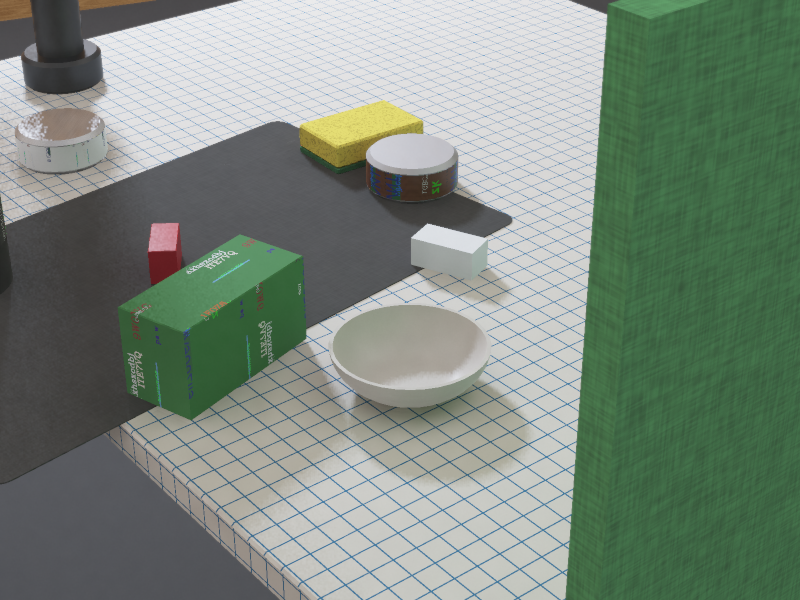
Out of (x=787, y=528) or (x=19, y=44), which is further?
(x=19, y=44)

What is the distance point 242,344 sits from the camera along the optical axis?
1074 millimetres

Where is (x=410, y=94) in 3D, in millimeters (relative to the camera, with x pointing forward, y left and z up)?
(1566, -11, 217)

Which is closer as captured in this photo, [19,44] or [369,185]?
[369,185]

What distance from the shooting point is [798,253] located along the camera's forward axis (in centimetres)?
63.0

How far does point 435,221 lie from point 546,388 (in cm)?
27.4

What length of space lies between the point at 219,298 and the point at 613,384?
1.682 ft

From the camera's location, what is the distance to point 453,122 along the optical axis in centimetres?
150.2

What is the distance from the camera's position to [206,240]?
4.210 ft

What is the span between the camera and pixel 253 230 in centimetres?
129.9

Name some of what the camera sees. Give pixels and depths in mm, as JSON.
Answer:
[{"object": "box", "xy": [213, 325], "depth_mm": 1038}]

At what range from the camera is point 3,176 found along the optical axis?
1397 millimetres

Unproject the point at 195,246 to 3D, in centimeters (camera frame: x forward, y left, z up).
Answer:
(127.4, 17.6, 4.6)

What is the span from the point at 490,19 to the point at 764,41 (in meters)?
1.233

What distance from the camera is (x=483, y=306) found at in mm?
1188

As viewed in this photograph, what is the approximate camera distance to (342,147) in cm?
138.4

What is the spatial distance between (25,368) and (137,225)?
0.773 ft

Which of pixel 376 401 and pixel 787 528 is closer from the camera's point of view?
pixel 787 528
